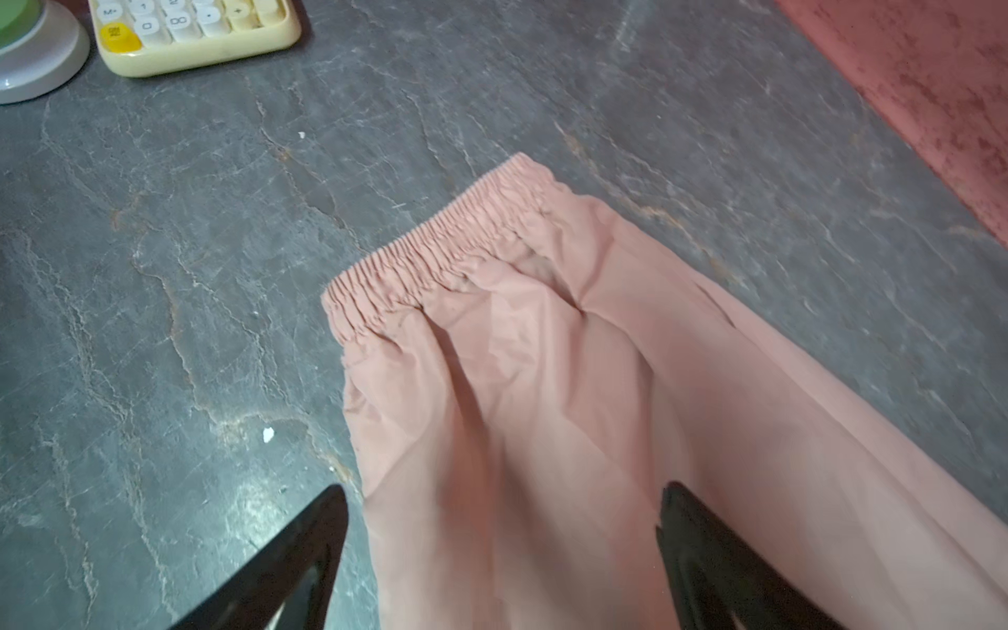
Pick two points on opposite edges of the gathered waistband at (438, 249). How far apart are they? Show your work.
Physical span ≈ 14.3 cm
Edges: (330, 324), (550, 172)
Span in pixels = √((550 - 330)² + (324 - 172)²) = 267 px
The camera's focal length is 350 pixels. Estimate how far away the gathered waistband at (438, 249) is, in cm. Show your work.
Depth = focal length · physical span / span in pixels = 350 · 14.3 / 267 = 18.7 cm
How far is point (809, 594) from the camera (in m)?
0.16
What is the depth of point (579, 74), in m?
0.31
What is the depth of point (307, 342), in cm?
20.6
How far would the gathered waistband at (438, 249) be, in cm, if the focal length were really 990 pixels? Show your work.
Depth = focal length · physical span / span in pixels = 990 · 14.3 / 267 = 53.0 cm
